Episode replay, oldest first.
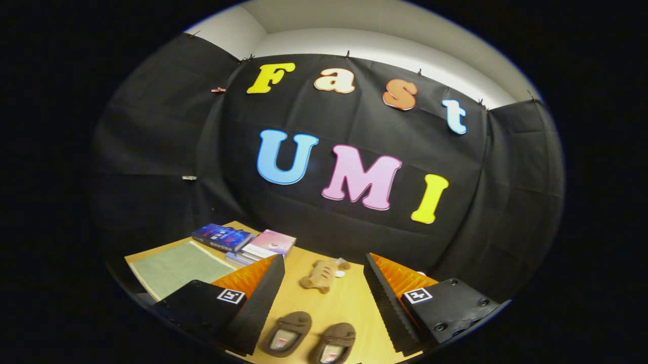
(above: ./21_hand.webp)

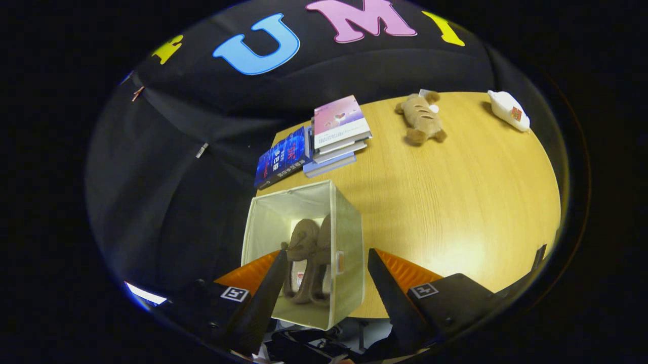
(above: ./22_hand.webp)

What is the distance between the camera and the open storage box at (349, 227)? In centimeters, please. 28.3
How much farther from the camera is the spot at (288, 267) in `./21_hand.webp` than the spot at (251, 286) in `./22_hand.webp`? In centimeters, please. 54.8
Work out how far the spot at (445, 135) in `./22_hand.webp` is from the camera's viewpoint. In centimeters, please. 35.3
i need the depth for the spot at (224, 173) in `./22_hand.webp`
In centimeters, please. 86.7
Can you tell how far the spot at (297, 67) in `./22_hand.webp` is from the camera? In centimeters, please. 47.8
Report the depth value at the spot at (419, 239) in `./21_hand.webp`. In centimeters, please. 82.0
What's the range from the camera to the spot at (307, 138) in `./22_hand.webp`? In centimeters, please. 51.9
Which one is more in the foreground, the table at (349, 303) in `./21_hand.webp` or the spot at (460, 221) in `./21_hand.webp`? table at (349, 303) in `./21_hand.webp`
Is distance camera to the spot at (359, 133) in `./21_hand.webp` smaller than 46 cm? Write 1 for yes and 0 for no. 0
